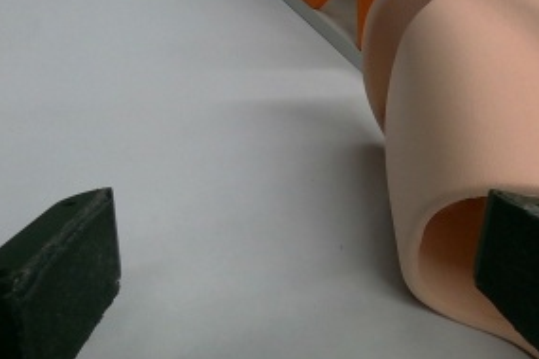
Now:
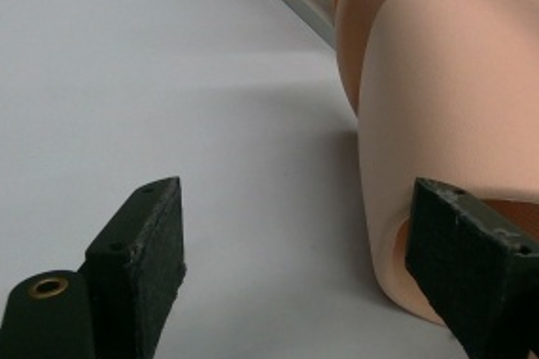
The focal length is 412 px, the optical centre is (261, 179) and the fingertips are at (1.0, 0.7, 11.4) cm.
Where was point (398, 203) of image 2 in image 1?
[423, 200]
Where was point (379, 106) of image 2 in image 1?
[405, 116]
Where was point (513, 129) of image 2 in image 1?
[530, 137]
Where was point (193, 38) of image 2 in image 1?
[222, 56]
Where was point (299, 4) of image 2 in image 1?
[323, 25]
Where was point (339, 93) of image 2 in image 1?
[362, 108]
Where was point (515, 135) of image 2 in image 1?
[532, 142]
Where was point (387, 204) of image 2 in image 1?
[414, 204]
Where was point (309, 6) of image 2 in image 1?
[332, 27]
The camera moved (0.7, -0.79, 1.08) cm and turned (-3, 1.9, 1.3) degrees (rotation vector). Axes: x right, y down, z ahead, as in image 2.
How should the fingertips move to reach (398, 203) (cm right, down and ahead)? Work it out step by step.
Match in image 1: (423, 200)
Lens distortion: small
Corrected for the turn = (423, 200) rotated by (3, -1.9, -1.3) degrees = (407, 175)
Shift in y = 175 - 203 = -28 px
Pixels from centre = 175 - 179 = -4 px
Depth = (focal length × move down - pixels from centre × move ahead) / shift = (412 × (-0.79) - (-4) × 1.08) / (-28) = (-325.48 - (-4.32)) / (-28) = -321.16 / (-28) = 11.5 cm
Right of the camera = (x - centre x) × depth / focal length = (398 - 261) × 11.5 / 412 = 3.8 cm
Down from the camera = (y - centre y) × depth / focal length = (203 - 179) × 11.5 / 412 = 0.7 cm
Offset = (right, down, depth) - fingertips = (3.8, 0.7, 11.5) - (1.0, 0.7, 11.4) = (2.8, 0.0, 0.1) cm
Is that point where the fingertips would close? maybe
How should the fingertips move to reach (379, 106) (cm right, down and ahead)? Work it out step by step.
Match in image 1: (405, 116)
Lens distortion: small
Corrected for the turn = (405, 116) rotated by (3, -1.9, -1.3) degrees = (389, 91)
Shift in y = 91 - 106 = -15 px
Pixels from centre = 91 - 179 = -88 px
Depth = (focal length × move down - pixels from centre × move ahead) / shift = (412 × (-0.79) - (-88) × 1.08) / (-15) = (-325.48 - (-95.04)) / (-15) = -230.44 / (-15) = 15.4 cm
Right of the camera = (x - centre x) × depth / focal length = (379 - 261) × 15.4 / 412 = 4.4 cm
Down from the camera = (y - centre y) × depth / focal length = (106 - 179) × 15.4 / 412 = -2.7 cm
Offset = (right, down, depth) - fingertips = (4.4, -2.7, 15.4) - (1.0, 0.7, 11.4) = (3.4, -3.4, 4.0) cm
Is that point where the fingertips would close? no
